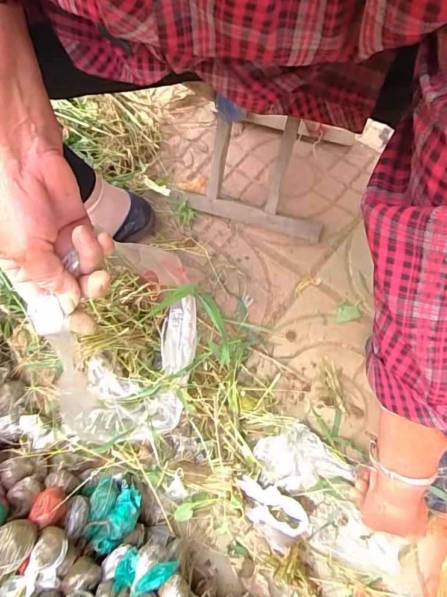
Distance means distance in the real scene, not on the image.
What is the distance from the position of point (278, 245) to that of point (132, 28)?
0.492 meters

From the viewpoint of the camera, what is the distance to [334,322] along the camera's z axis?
600 mm

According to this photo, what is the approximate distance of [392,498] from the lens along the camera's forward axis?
36.5 centimetres

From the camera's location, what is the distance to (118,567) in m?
0.435

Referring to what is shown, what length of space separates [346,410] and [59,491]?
1.330 feet

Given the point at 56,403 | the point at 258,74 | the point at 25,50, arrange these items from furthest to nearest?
the point at 56,403 → the point at 258,74 → the point at 25,50

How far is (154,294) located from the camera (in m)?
0.541

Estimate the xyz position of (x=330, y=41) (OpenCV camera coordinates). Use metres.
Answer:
(0.055, -0.131, 0.189)

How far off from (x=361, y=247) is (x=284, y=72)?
403 mm

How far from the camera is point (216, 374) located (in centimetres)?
56.8

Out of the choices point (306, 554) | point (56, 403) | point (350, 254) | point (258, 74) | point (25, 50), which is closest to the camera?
point (25, 50)

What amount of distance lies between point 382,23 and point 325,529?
0.557m

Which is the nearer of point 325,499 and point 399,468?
point 399,468

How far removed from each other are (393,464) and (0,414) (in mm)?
547

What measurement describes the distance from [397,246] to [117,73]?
28.9 cm

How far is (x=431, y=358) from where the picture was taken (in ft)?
0.789

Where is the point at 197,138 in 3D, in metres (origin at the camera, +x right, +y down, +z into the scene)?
(-0.053, -0.320, 0.745)

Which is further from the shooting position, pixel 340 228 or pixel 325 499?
pixel 340 228

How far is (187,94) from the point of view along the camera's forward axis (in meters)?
0.760

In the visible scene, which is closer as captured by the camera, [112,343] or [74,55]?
[74,55]

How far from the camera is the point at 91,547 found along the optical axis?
1.537ft

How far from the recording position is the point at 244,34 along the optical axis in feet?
0.622

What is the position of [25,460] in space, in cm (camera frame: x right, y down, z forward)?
(-26.3, 21.5, 49.2)
